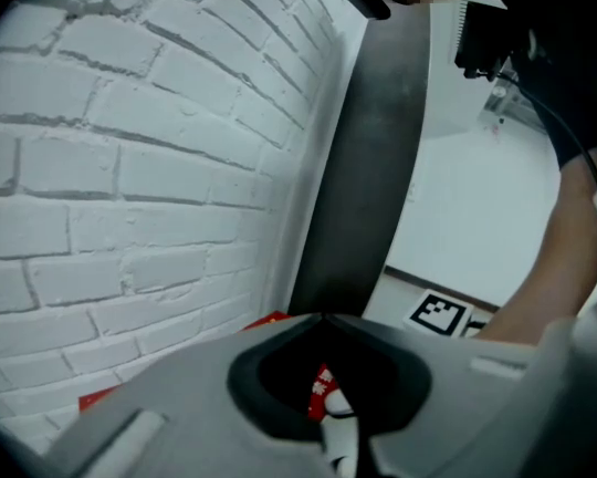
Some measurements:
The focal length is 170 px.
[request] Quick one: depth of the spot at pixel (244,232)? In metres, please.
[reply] The camera is 0.299 m from the spot at pixel (244,232).
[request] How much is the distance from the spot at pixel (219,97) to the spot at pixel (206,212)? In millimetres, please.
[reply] My estimate is 159 mm.
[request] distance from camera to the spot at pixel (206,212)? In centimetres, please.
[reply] About 22.4 cm from the camera.
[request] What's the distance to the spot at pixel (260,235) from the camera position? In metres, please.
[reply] Somewhere near 0.332 m.
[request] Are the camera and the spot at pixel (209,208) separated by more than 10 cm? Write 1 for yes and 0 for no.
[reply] 1
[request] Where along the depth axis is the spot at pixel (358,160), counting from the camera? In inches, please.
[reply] Estimated at 13.5 in.
